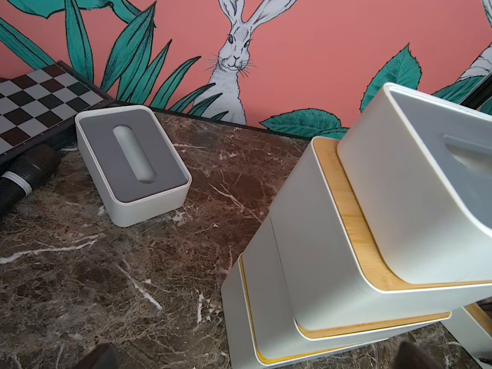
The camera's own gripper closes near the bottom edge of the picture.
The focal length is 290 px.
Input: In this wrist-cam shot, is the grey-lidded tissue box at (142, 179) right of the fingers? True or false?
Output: False.
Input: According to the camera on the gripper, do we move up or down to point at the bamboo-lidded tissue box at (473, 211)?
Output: up
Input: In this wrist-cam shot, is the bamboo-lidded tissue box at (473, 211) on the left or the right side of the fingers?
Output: right
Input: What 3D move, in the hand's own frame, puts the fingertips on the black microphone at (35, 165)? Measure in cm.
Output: 30.3 to the left / 5.6 down / 31.1 forward
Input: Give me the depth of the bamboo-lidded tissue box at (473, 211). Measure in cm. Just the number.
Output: 14.5
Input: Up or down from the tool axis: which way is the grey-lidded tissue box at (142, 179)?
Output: down
